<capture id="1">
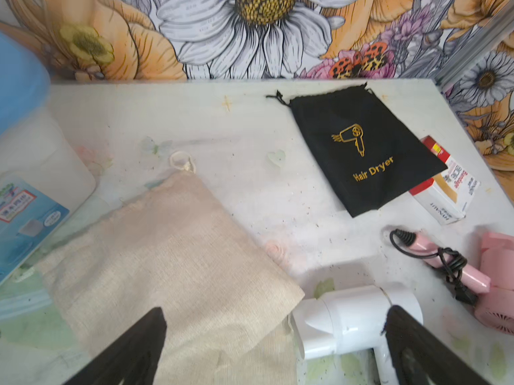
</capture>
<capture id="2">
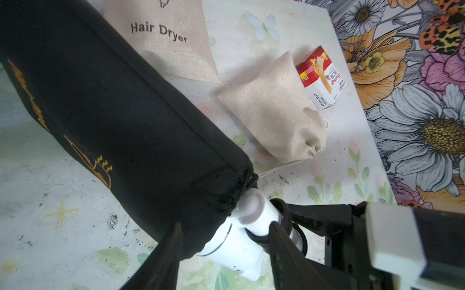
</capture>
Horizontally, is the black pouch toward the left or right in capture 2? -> left
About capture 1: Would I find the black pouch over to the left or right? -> right
